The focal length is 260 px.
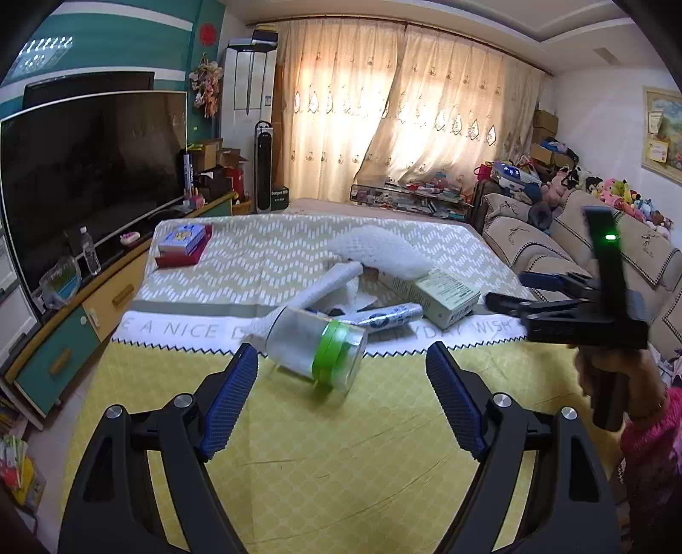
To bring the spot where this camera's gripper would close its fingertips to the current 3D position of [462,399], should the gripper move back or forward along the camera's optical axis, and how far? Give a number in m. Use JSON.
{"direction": "back", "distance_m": 0.054}

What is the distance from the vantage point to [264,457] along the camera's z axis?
0.487 feet

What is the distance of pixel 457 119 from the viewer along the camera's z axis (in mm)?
2222

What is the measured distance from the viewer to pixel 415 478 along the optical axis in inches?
5.57

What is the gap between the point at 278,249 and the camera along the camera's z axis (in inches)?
15.85

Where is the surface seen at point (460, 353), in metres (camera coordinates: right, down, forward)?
(0.128, 0.077, 0.249)

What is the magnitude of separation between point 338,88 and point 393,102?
60.5cm

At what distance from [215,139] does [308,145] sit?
1.072 meters

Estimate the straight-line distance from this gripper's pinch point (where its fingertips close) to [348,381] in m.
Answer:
0.071

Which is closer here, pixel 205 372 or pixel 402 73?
pixel 205 372

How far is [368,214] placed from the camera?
7.643 feet

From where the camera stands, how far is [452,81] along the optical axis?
1983 millimetres

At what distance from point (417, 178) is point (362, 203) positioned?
70.4cm

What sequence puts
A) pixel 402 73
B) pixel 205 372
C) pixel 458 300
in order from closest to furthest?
pixel 205 372, pixel 458 300, pixel 402 73

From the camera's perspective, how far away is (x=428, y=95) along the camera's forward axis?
2.142 metres

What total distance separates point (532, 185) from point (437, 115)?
1.223 m

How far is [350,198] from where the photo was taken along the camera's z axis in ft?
8.766

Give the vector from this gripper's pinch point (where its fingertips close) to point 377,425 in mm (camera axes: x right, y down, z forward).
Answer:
(31, 77, 50)

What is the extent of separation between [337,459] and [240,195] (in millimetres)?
2413

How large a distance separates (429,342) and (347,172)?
2767 mm

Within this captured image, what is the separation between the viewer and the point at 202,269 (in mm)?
336

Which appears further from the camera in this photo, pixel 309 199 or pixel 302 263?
pixel 309 199

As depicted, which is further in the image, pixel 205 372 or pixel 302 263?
pixel 302 263

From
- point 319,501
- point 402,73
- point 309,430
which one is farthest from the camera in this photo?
point 402,73

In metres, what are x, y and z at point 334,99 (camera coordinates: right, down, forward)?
(-0.045, -1.926, 2.293)

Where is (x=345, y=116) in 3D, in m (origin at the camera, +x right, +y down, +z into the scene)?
(0.072, -1.747, 2.395)

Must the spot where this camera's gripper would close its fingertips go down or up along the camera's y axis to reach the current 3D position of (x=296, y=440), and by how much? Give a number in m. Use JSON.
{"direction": "down", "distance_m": 0.081}
